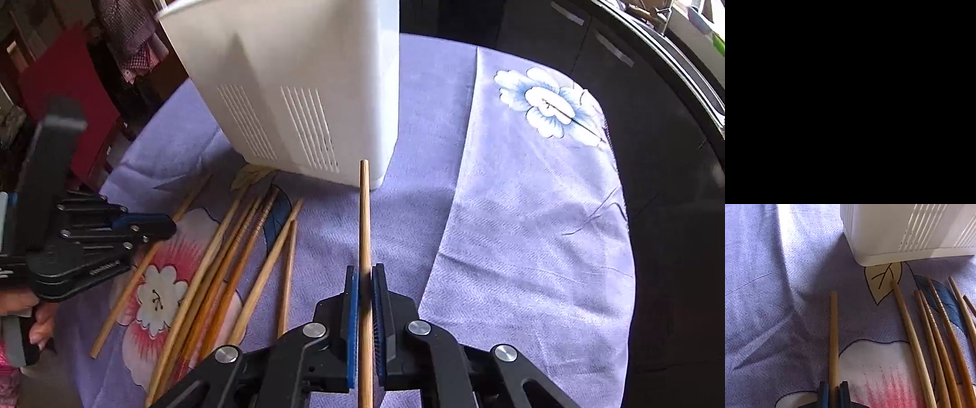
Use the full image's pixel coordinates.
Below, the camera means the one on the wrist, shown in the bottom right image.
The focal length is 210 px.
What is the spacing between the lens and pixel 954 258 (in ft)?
0.586

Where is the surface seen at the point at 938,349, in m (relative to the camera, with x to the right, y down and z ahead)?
(0.063, 0.029, 0.139)

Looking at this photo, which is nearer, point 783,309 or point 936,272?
point 783,309

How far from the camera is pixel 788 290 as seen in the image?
0.150 metres

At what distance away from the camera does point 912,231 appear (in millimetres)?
132

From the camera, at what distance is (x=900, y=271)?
0.165 m

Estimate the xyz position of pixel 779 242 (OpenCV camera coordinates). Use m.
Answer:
(-0.059, -0.056, 0.168)

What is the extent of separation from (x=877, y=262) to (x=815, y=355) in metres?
0.084

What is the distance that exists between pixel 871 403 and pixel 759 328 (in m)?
0.092

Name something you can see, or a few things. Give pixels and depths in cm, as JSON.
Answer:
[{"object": "loose chopsticks", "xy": [964, 367], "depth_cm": 13.2}]

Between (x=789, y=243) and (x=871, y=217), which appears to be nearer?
(x=871, y=217)

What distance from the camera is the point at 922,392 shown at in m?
0.127

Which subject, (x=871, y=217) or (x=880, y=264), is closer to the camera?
(x=871, y=217)

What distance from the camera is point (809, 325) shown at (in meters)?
0.140

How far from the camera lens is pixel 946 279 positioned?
0.168 meters

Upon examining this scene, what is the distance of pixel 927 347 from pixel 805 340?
8.6 centimetres

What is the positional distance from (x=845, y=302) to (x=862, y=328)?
2.2 cm

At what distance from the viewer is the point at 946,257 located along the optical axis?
17.8 cm
